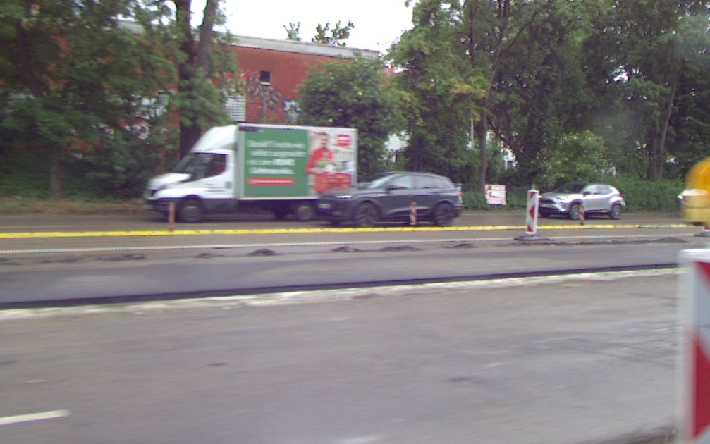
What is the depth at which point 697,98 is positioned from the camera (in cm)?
4116

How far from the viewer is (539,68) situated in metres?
34.0

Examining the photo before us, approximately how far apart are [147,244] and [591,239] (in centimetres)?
1056

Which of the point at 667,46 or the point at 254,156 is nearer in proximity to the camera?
the point at 254,156

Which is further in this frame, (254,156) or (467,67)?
(467,67)

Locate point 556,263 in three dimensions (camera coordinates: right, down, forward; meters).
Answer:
(3.63, 0.71, 12.59)

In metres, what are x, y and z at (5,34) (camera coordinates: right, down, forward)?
(-10.90, -5.60, 21.26)

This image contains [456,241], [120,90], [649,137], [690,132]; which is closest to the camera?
[456,241]

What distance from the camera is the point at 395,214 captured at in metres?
20.6

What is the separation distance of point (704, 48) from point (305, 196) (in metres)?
29.6

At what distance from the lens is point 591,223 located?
24.0 m

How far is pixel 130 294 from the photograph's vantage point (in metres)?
8.54

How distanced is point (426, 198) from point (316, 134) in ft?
14.4

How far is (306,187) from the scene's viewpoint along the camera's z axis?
22.2m

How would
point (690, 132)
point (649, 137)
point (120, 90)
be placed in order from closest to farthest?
point (120, 90) < point (649, 137) < point (690, 132)

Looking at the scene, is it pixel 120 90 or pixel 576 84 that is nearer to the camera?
pixel 120 90

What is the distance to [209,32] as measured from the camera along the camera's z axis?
79.3 ft

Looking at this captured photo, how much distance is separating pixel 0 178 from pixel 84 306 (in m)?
16.7

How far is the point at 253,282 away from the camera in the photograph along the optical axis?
943 cm

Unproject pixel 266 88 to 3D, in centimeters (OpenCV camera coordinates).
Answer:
(-426, -623, 3334)

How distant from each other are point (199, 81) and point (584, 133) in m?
18.9

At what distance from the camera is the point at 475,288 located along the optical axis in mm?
9681

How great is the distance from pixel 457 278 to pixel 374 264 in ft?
4.49
